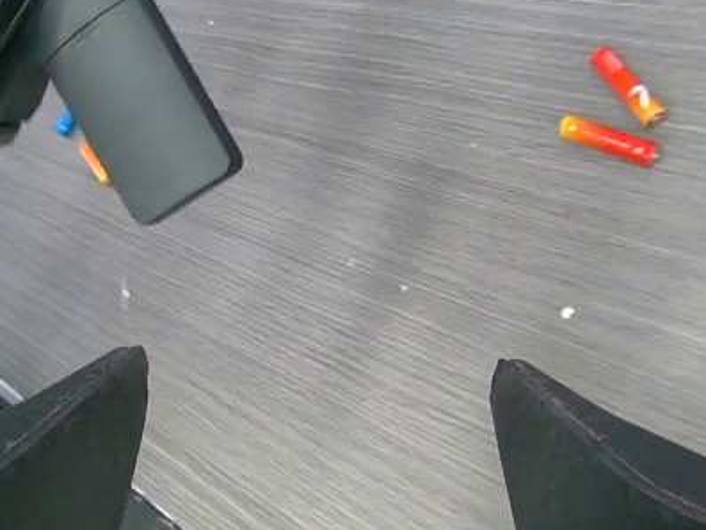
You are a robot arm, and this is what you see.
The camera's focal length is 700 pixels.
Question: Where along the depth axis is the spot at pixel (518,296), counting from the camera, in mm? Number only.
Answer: 316

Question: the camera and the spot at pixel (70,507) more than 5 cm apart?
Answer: yes

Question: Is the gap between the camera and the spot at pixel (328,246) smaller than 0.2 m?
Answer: no

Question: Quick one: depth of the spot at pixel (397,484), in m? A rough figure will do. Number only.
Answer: 0.32

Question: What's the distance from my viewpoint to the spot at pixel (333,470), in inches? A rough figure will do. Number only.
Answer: 13

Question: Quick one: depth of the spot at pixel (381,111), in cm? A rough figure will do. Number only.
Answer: 38

